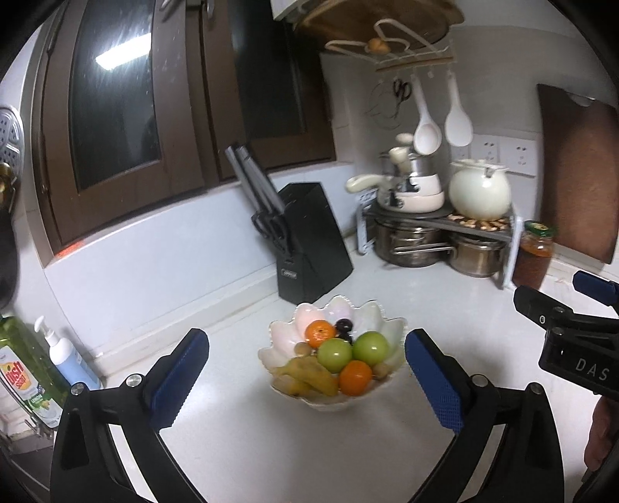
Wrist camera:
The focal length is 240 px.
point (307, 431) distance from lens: 23.6 centimetres
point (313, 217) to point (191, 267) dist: 24.9 centimetres
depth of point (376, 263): 59.6 centimetres
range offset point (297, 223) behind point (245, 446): 17.8 centimetres
